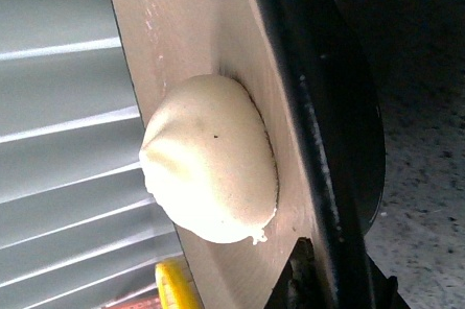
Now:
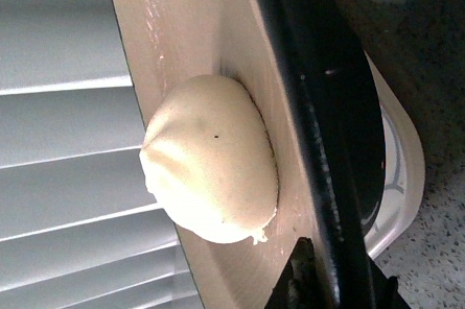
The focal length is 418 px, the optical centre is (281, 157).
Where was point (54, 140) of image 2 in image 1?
[10, 35]
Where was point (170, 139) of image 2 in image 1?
moved
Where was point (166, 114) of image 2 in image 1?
moved
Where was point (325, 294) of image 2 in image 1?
on the gripper
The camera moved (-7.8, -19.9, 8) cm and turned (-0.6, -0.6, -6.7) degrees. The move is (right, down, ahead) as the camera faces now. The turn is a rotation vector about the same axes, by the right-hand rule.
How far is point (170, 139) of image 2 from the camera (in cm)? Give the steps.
Match in image 1: it moved, so can't triangulate
Depth by eye ≈ 13.8 cm
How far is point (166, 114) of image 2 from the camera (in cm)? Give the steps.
Match in image 1: it moved, so can't triangulate
Depth by eye ≈ 14.4 cm
